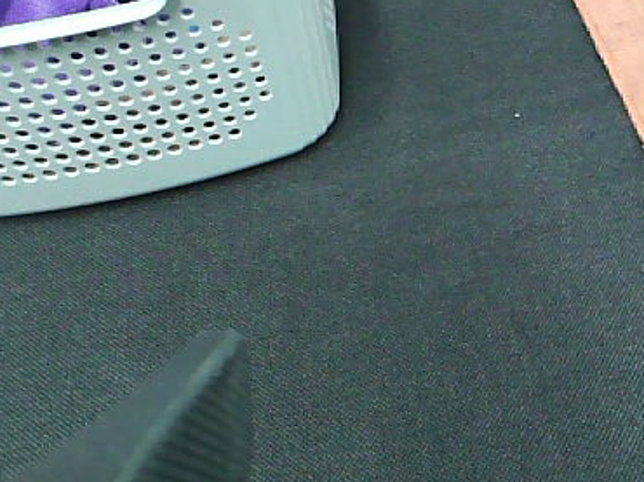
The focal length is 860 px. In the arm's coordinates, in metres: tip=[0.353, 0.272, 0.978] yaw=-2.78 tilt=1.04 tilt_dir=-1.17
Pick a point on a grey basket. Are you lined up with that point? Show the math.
Grey basket: at (26, 117)
Spot straight below the gripper: below the picture
Gap right in the picture ≈ -0.202 m
Gap up in the picture ≈ 0.215 m
Picture right, in the arm's axes = (cos(yaw), sin(yaw)) = (cos(-2.78), sin(-2.78)) = (-0.935, -0.354)
Picture up, in the arm's axes = (-sin(yaw), cos(yaw)) = (0.354, -0.935)
Move = gap right * picture right + gap up * picture up = -0.202 * (-0.935, -0.354) + 0.215 * (0.354, -0.935) = (0.265, -0.130) m
Goal = tip + move = (0.353, 0.272) + (0.265, -0.130) = (0.618, 0.142) m
Length of the move = sqrt(0.265^2 + (-0.130)^2) = 0.295 m
Lined up (within 0.02 m)? 0.295 >= 0.02, so no
